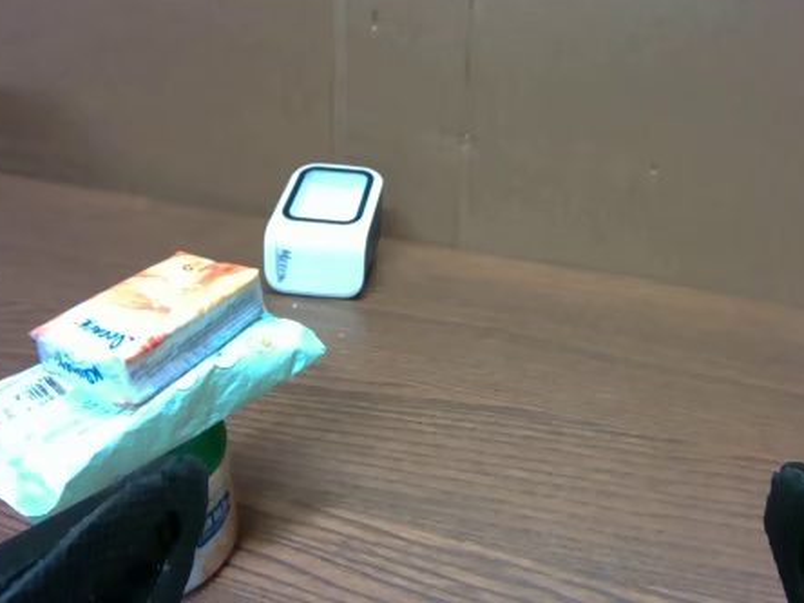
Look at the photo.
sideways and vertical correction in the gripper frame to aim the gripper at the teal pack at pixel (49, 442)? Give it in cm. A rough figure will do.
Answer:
Left by 16 cm, down by 7 cm.
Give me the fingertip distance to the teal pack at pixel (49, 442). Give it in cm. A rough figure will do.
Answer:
Approximately 19 cm.
